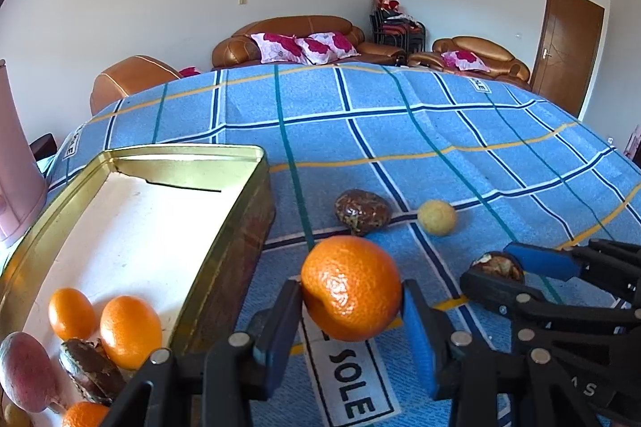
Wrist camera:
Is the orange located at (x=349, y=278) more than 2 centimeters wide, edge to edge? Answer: yes
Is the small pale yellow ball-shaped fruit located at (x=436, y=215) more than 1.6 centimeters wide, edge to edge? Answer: yes
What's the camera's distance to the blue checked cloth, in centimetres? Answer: 27.2 centimeters
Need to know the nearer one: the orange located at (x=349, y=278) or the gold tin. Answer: the orange
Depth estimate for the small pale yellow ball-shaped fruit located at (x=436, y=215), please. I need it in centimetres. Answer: 18.4 centimeters
